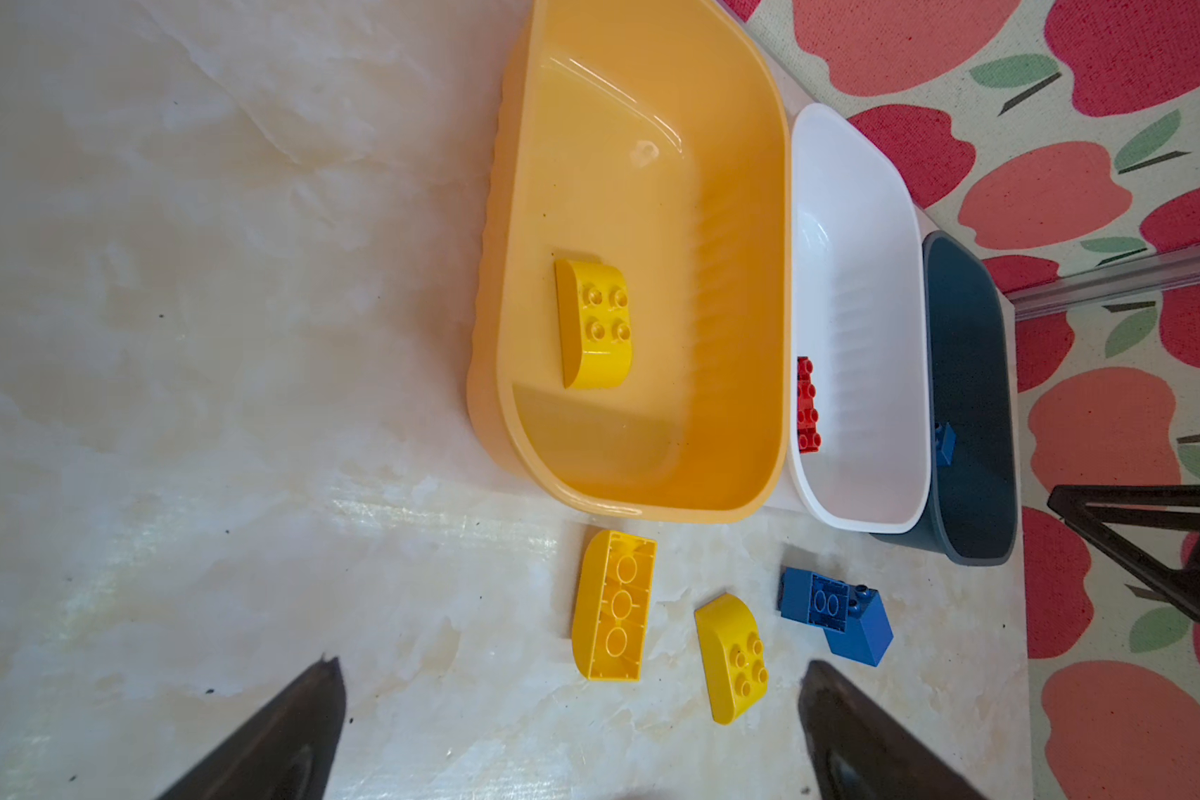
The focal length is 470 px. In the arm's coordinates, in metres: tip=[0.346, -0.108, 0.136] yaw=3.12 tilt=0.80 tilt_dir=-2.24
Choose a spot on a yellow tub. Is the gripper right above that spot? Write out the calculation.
Yellow tub: pixel (639, 174)
Spot straight below the gripper: (408, 581)
Offset right in the image ≈ 0.125 m
Offset up in the image ≈ 0.214 m
Image right, in the arm's axes = (cos(yaw), sin(yaw)) = (cos(3.12), sin(3.12)) = (-1.000, 0.022)
Image up, in the arm's axes = (-sin(yaw), cos(yaw)) = (-0.022, -1.000)
Move = offset right × image right + offset up × image up = 0.125 × (-1.000, 0.022) + 0.214 × (-0.022, -1.000) = (-0.130, -0.211) m
New position = tip + move = (0.346, -0.108) + (-0.130, -0.211) = (0.216, -0.319) m
Distance to move = √((-0.130)² + (-0.211)²) = 0.248 m
Lined up (within 0.02 m)? 0.248 ≥ 0.02, so no
